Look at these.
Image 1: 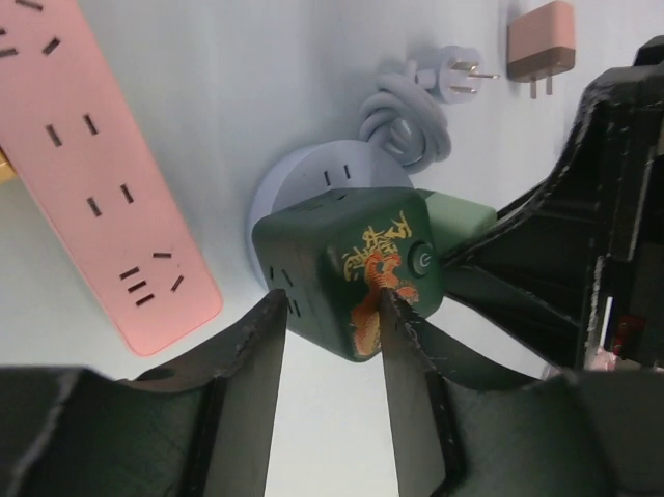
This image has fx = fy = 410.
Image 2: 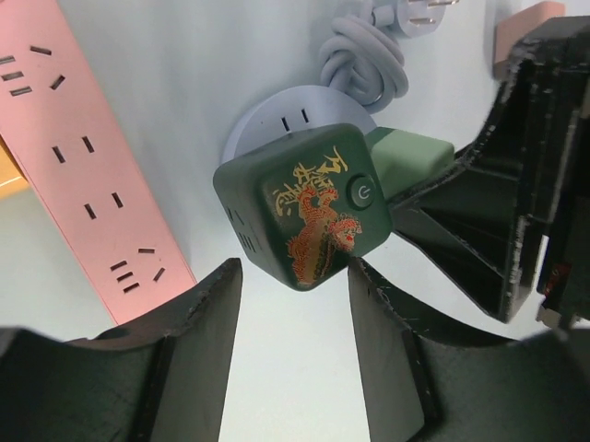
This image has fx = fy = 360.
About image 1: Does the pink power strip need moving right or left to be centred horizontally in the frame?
Right
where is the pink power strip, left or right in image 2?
Left
